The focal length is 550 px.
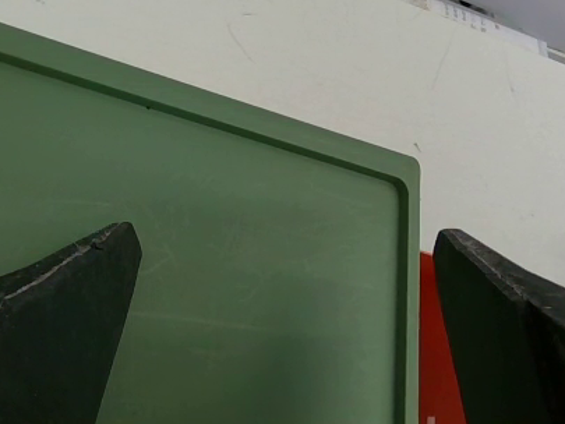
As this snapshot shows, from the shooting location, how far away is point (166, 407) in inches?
5.88

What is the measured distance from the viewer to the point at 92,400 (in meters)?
0.128

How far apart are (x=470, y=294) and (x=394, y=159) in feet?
0.302

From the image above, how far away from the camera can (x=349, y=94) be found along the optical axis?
0.494 meters

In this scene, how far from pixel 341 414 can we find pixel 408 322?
0.124 ft

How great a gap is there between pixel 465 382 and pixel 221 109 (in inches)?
4.16

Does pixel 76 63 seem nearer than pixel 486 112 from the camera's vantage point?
Yes

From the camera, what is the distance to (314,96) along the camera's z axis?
47.6cm

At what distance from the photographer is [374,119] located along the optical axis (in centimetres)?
49.8

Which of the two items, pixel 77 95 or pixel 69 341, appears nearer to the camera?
pixel 69 341

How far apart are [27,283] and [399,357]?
0.122 metres

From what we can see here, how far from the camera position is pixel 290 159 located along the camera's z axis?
18.5 centimetres

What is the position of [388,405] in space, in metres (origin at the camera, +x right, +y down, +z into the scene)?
(0.034, 0.061, 0.177)

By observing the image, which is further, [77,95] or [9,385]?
[77,95]

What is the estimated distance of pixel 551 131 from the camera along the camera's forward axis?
23.92 inches

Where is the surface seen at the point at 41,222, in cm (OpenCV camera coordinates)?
(-6.4, 0.3, 14.8)

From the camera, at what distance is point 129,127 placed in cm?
16.3

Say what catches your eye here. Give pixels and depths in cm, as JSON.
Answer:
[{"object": "green bin", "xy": [145, 201], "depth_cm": 16.1}]
